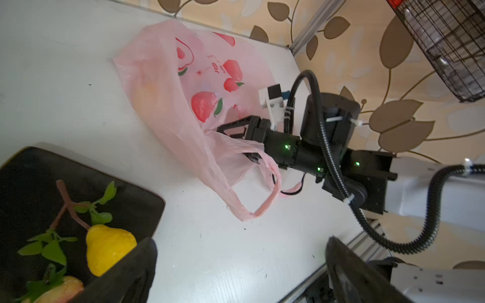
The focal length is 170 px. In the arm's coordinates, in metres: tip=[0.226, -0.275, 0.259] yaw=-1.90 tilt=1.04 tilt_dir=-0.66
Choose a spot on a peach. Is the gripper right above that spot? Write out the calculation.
Peach: pixel (62, 288)
Where the gripper would land: (169, 248)
Error right in the image: about -0.110 m
Error up in the image: about -0.036 m
Image right, in the arm's axes = (cos(yaw), sin(yaw)) = (cos(-1.90), sin(-1.90)) = (-0.323, -0.946)
Image up, in the arm's axes = (-sin(yaw), cos(yaw)) = (0.946, -0.323)
Move = error right * image right + error up * image up = -0.110 * (-0.323, -0.946) + (-0.036) * (0.946, -0.323) = (0.001, 0.116) m
Target = tip + move = (0.226, -0.275) + (0.001, 0.116) = (0.227, -0.159) m
Length of the move = sqrt(0.001^2 + 0.116^2) = 0.116 m
Lined up (within 0.02 m)? 0.116 >= 0.02, so no
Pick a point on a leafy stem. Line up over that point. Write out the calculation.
Leafy stem: pixel (107, 249)
Where the gripper would land: (169, 248)
Error right in the image: about -0.080 m
Error up in the image: about -0.001 m
Image right, in the arm's axes = (cos(yaw), sin(yaw)) = (cos(-1.90), sin(-1.90)) = (-0.323, -0.946)
Image up, in the arm's axes = (-sin(yaw), cos(yaw)) = (0.946, -0.323)
Move = error right * image right + error up * image up = -0.080 * (-0.323, -0.946) + (-0.001) * (0.946, -0.323) = (0.025, 0.076) m
Target = tip + move = (0.226, -0.275) + (0.025, 0.076) = (0.251, -0.199) m
Length of the move = sqrt(0.025^2 + 0.076^2) = 0.080 m
Lined up to begin with (within 0.02 m)? 0.080 >= 0.02, so no
